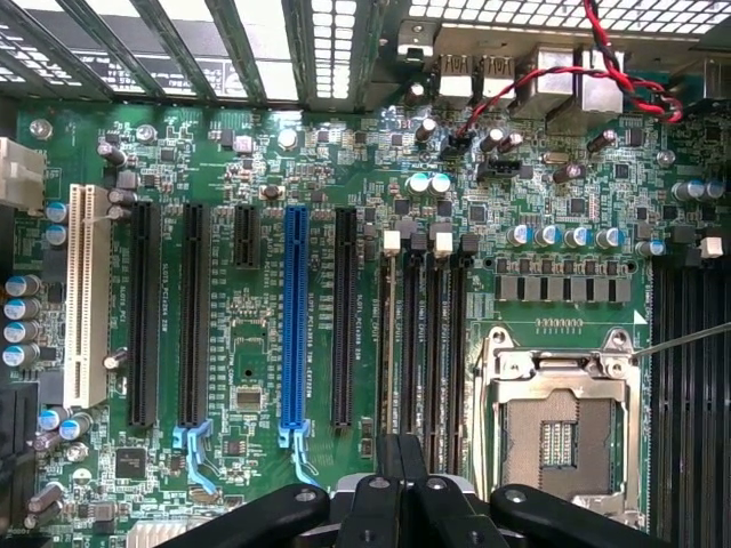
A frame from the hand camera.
- The ram @ (385, 343) to the empty socket @ (561, 428), how far? Tell me briefly.
- approx 0.09 meters
- If you measured straight from pixel (181, 226) to pixel (506, 259) with a ruler, what would you get? Tell me briefly.
- Approximately 0.14 meters.
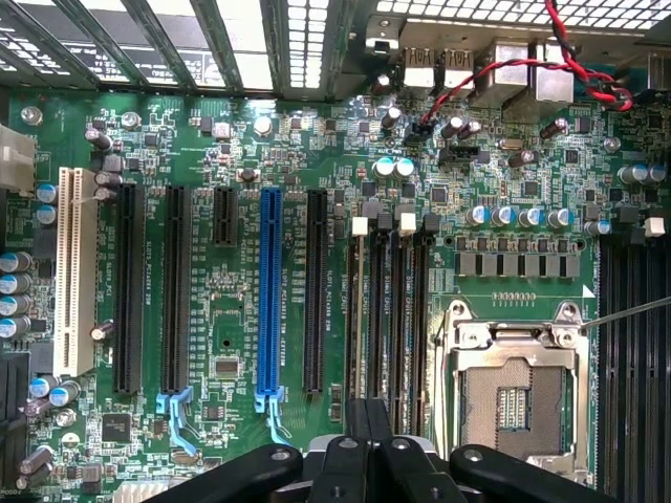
- The open processor socket @ (513, 388) to pixel (557, 105), how far? Tell me briefly.
- approx 0.13 meters
- If you measured straight from pixel (202, 146) to pixel (35, 139) with a ruler, what would you get? Tell me briefly.
- Approximately 0.07 meters.
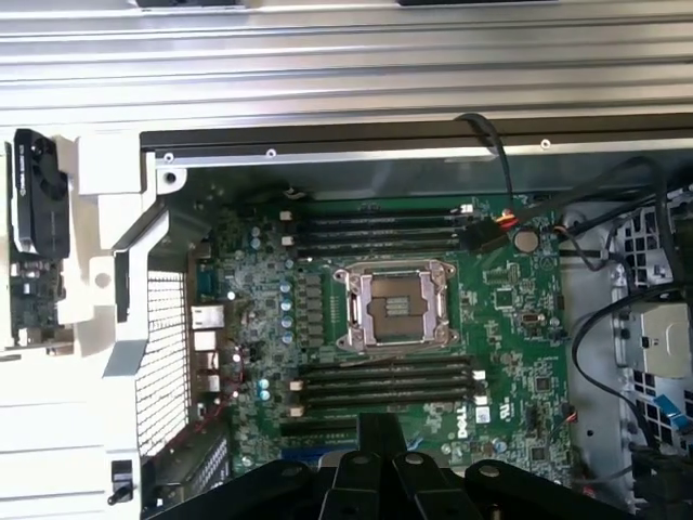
- Pixel (421, 352) to the silver processor socket @ (392, 307), how far? Tell me briefly.
- approx 0.05 meters
- If you measured straight from pixel (649, 257) to the green motherboard @ (509, 325) with a ruler, what would you get? Tell me briefly.
- Approximately 0.12 meters.
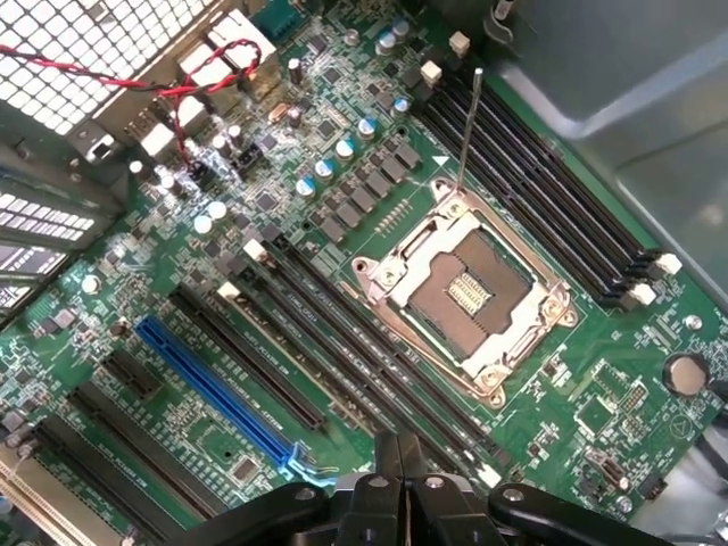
- Pixel (112, 464) to the silver processor socket @ (465, 294), how far? Tell me briefly.
- approx 0.19 meters
- If you measured straight from pixel (691, 172) to pixel (135, 200) with a ruler, what would you get? Tell me briefly.
- Approximately 0.25 meters.
